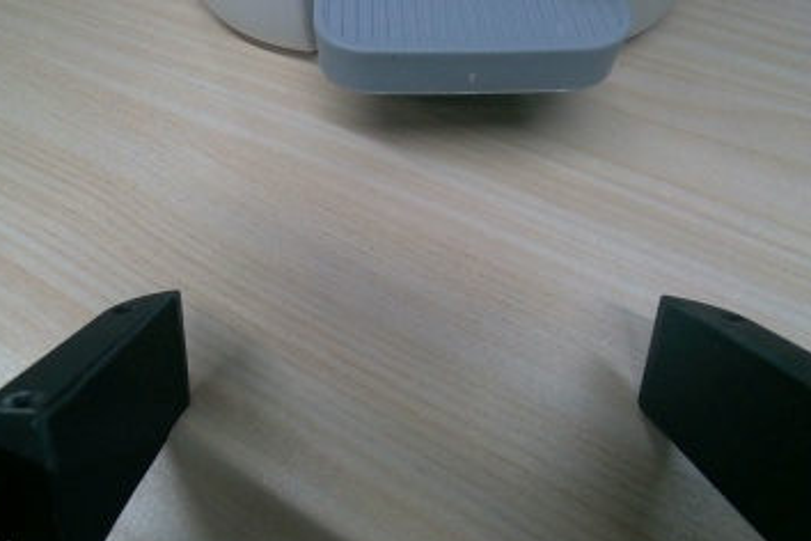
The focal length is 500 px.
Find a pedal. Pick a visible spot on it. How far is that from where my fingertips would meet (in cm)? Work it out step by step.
Where the fingertips would meet: pixel (402, 303), depth ≈ 11.2 cm
Pedal: pixel (468, 42), depth ≈ 10.0 cm
Forward = object depth − fingertip depth = 10.0 − 11.2 = -1.2 cm
Right of the fingertips ≈ 1.2 cm
Down from the fingertips ≈ -5.3 cm
Straight-line distance = √(forward² + right² + down²) = √((-1.2)² + 1.2² + (-5.3)²) = 5.6 cm
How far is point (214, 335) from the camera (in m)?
0.106
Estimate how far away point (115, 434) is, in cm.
6.0
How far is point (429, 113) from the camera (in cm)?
13.6
